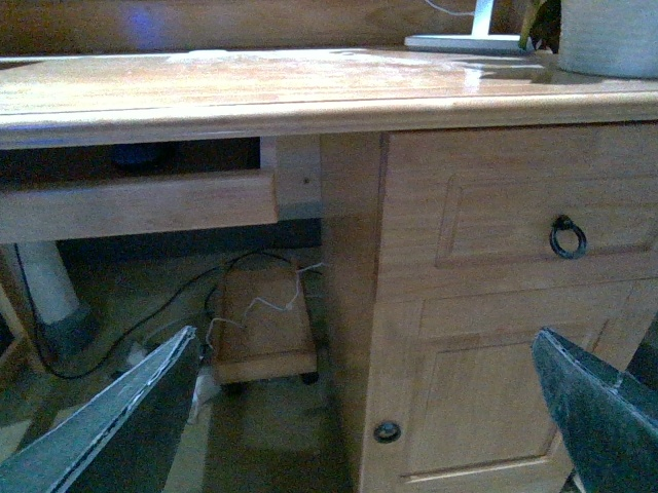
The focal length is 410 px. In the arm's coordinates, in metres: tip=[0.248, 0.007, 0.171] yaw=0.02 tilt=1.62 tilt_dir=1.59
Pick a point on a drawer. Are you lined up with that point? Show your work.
Drawer: at (474, 200)
Spot straight below the gripper: (361, 357)
Offset right in the picture ≈ 0.129 m
Offset up in the picture ≈ 0.299 m
Picture right, in the arm's axes = (cos(yaw), sin(yaw)) = (cos(0.02), sin(0.02)) = (1.000, 0.020)
Picture up, in the arm's axes = (-sin(yaw), cos(yaw)) = (-0.020, 1.000)
Move = offset right × picture right + offset up × picture up = 0.129 × (1.000, 0.020) + 0.299 × (-0.020, 1.000) = (0.123, 0.302) m
New position = tip + move = (0.248, 0.007) + (0.123, 0.302) = (0.371, 0.309) m
Length of the move = √(0.123² + 0.302²) = 0.326 m
Lined up (within 0.02 m)? 0.326 ≥ 0.02, so no
